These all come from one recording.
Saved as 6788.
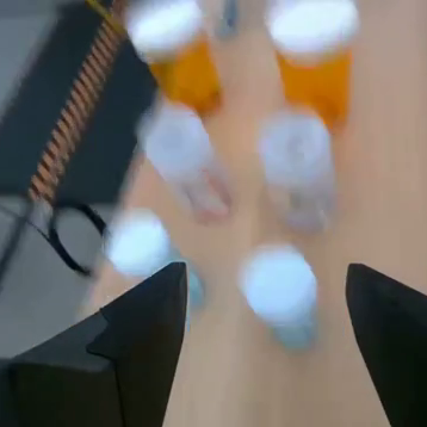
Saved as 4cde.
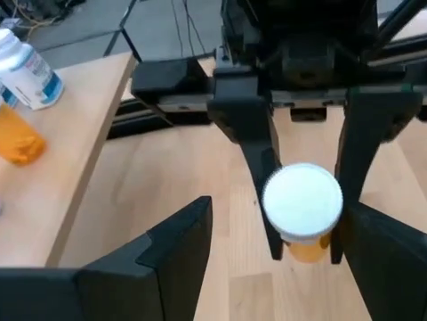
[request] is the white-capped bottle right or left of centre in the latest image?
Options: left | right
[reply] left
